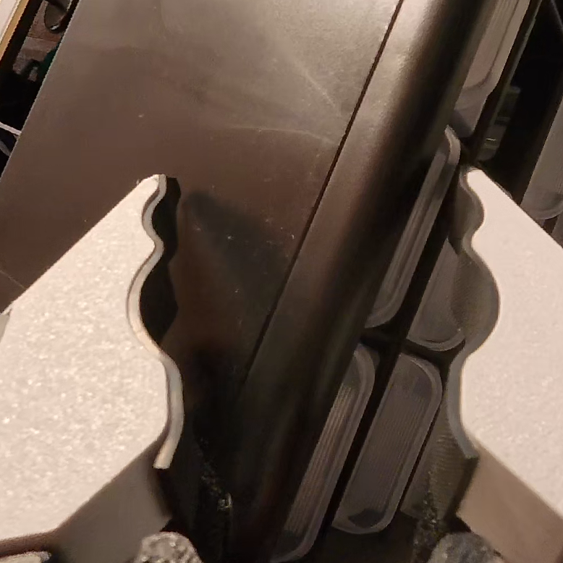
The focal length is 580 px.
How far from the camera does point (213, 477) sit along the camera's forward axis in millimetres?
131

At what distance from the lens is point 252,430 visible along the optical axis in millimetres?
128

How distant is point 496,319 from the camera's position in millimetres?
88

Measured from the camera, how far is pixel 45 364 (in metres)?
0.09

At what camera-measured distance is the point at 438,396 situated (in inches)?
7.26

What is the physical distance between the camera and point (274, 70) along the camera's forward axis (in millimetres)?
146

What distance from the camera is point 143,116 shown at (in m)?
0.17
